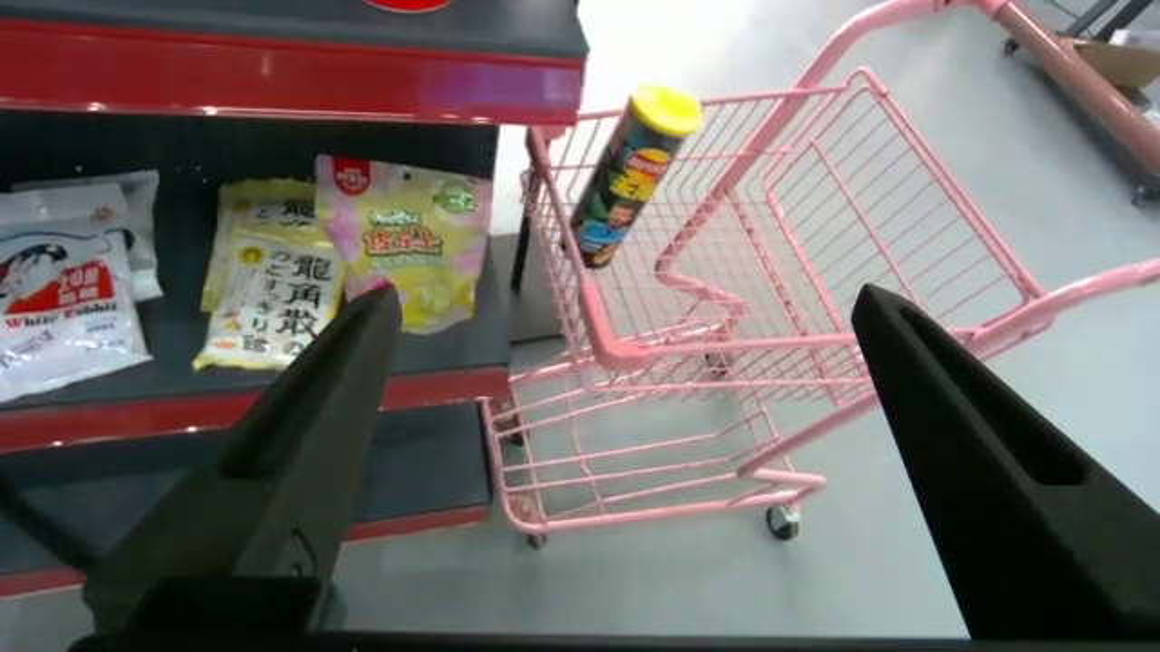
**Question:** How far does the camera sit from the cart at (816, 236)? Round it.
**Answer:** 173 cm.

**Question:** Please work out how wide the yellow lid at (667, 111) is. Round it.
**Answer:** 6 cm.

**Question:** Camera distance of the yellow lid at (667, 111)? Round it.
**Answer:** 53 cm.

